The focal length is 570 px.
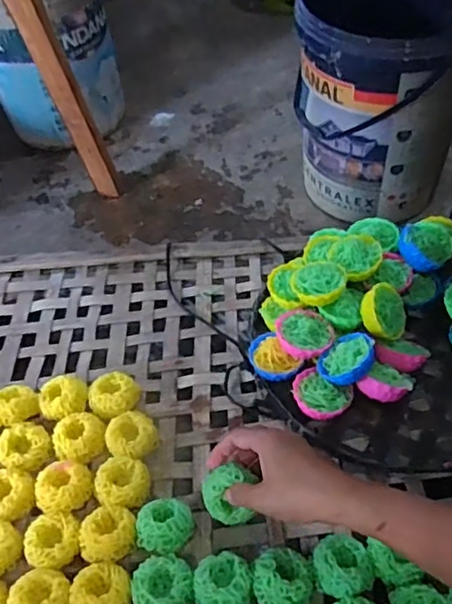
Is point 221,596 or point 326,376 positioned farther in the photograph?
point 326,376

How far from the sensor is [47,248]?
1149 millimetres

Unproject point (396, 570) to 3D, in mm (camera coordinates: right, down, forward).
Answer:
(142, 224, 452)

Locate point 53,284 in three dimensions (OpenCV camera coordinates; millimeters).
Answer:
(-224, -22, 755)

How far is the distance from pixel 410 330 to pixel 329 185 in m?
0.469

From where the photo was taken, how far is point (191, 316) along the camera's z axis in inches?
27.76

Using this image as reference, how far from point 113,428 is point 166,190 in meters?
0.740

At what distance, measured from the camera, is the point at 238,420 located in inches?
23.67

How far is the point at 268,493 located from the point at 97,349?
12.56 inches

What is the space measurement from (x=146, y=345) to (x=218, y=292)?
0.389 ft

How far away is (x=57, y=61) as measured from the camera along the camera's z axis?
1.003 meters

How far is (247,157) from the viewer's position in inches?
49.86

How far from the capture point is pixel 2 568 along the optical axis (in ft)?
1.633

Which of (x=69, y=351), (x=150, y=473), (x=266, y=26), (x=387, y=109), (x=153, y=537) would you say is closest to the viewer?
(x=153, y=537)

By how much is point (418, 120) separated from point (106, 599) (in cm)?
80.5

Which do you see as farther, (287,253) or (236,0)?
(236,0)

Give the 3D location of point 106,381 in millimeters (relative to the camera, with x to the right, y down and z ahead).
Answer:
(-129, 86, 615)

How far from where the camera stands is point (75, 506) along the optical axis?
1.749ft

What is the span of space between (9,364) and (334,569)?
436 mm

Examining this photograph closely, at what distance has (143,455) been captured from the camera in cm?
56.6

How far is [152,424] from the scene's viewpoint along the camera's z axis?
0.584m

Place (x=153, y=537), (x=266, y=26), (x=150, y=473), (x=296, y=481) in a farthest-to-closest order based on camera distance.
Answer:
(x=266, y=26) > (x=150, y=473) > (x=153, y=537) > (x=296, y=481)

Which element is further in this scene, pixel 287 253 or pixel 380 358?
pixel 287 253
